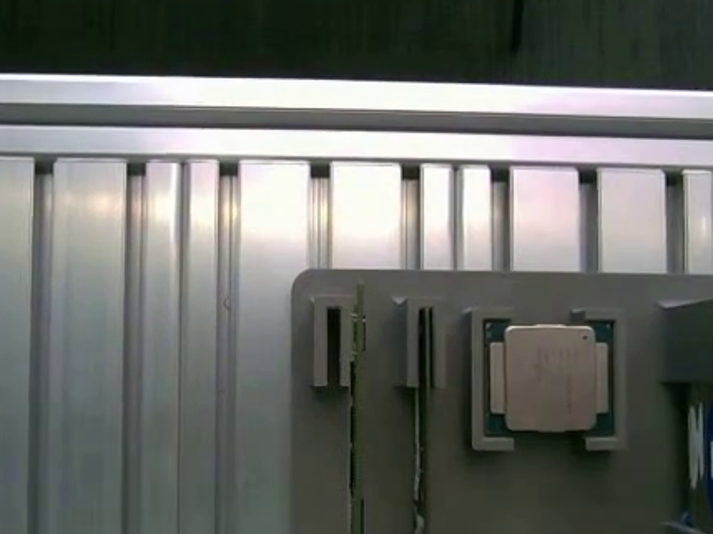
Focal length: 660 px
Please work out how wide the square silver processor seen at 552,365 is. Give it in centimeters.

3.7cm

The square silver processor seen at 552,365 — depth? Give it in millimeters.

265mm

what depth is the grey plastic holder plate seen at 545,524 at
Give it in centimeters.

27.5cm

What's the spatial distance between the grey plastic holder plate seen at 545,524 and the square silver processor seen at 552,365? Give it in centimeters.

6.8cm

